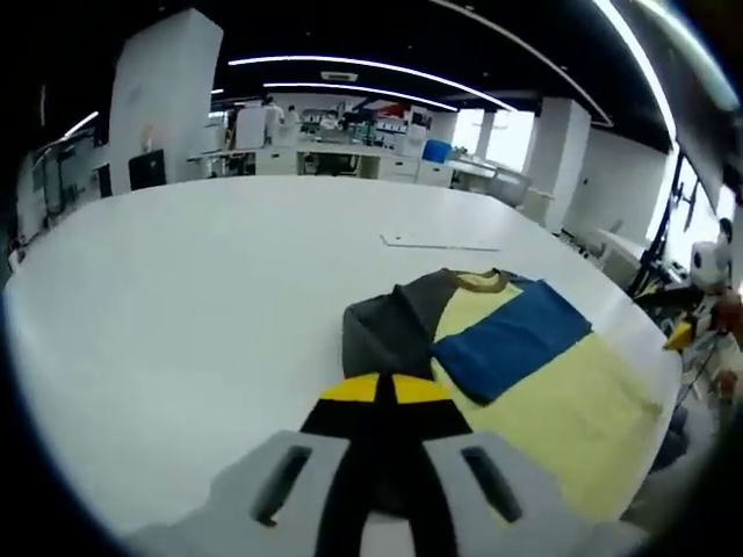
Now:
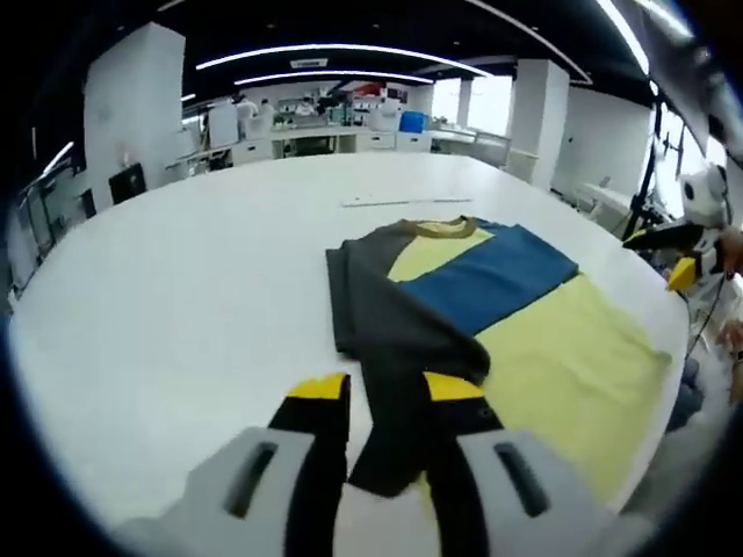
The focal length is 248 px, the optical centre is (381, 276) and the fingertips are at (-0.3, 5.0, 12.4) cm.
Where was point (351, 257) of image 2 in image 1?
[403, 304]
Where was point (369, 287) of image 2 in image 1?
[419, 337]
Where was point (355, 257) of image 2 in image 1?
[407, 305]
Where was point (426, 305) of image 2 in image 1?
[467, 359]
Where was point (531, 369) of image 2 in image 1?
[547, 416]
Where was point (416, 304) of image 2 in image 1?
[457, 357]
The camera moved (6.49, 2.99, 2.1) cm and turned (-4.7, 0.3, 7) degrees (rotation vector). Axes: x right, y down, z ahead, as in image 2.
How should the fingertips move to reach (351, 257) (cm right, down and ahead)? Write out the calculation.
Match in image 1: (403, 304)
Lens distortion: small
Without the rotation = (403, 304) rotated by (4.7, -0.3, -7) degrees = (404, 281)
Parallax in x = 404 - 351 = 53 px
Pixels from centre = 404 - 381 = 23 px
Depth = (focal length * move right - pixels from centre * move ahead) / parallax = (248 * 6.49 - 23 * 2.1) / 53 = (1609.52 - 48.3) / 53 = 1561.22 / 53 = 29.5 cm
Right of the camera = (x - centre x) * depth / focal length = (351 - 381) * 29.5 / 248 = -3.6 cm
Down from the camera = (y - centre y) * depth / focal length = (257 - 276) * 29.5 / 248 = -2.3 cm
From the fingertips = (right, down, depth) - fingertips = (-3.6, -2.3, 29.5) - (-0.3, 5.0, 12.4) = (-3.3, -7.3, 17.1) cm
Between the fingers? no
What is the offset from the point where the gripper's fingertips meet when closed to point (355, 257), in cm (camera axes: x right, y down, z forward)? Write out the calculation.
Match in image 1: (407, 305)
Lens distortion: small
Without the rotation = (407, 305) rotated by (4.7, -0.3, -7) degrees = (408, 281)
Parallax in x = 408 - 355 = 53 px
Pixels from centre = 408 - 381 = 27 px
Depth = (focal length * move right - pixels from centre * move ahead) / parallax = (248 * 6.49 - 27 * 2.1) / 53 = (1609.52 - 56.7) / 53 = 1552.82 / 53 = 29.3 cm
Right of the camera = (x - centre x) * depth / focal length = (355 - 381) * 29.3 / 248 = -3.1 cm
Down from the camera = (y - centre y) * depth / focal length = (257 - 276) * 29.3 / 248 = -2.2 cm
From the fingertips = (right, down, depth) - fingertips = (-3.1, -2.2, 29.3) - (-0.3, 5.0, 12.4) = (-2.8, -7.2, 16.9) cm
Between the fingers? no
